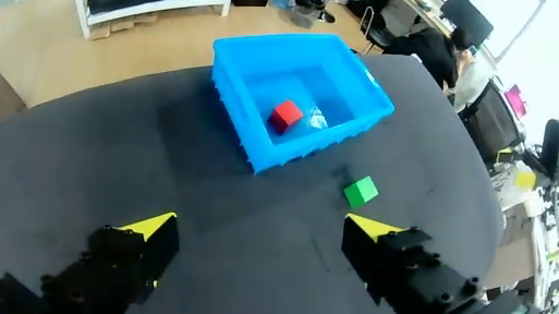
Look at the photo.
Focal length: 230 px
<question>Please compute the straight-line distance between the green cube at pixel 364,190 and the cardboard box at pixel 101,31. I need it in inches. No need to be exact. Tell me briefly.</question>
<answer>69 inches</answer>
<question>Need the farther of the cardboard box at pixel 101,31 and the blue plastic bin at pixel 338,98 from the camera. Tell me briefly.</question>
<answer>The cardboard box is farther.</answer>
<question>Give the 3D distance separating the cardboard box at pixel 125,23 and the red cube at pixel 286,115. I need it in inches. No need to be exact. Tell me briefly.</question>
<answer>62 inches or so.</answer>
